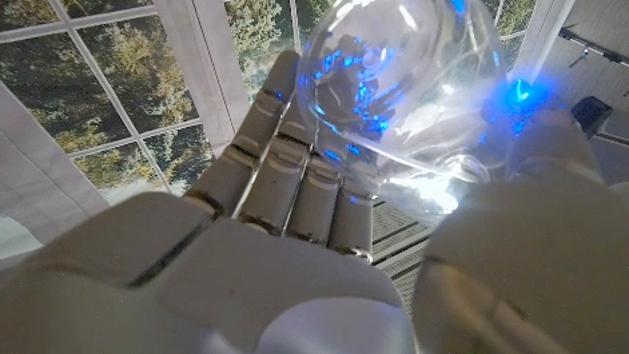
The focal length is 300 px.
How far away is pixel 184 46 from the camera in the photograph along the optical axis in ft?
1.68

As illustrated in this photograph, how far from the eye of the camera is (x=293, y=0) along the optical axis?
0.52m

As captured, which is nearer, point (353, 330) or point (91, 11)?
point (353, 330)

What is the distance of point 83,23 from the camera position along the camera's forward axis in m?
0.45

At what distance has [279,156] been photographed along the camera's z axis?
0.374ft

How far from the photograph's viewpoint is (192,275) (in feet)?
0.21

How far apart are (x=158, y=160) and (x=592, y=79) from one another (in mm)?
2089

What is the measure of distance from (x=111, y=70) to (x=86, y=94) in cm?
5.7

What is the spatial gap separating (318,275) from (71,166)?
2.241ft

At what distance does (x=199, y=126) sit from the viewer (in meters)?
0.62

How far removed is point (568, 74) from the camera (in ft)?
5.27

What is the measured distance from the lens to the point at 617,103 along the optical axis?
1.48 meters

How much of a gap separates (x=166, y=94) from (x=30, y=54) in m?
0.18

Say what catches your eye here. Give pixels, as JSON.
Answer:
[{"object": "clear spray bottle", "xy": [414, 70]}]

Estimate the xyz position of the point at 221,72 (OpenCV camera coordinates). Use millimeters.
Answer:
(-172, -180, 562)

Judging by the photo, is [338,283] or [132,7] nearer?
[338,283]

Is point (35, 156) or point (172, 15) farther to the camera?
point (35, 156)

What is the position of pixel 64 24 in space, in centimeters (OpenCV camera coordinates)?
(-35.1, -19.9, 43.9)
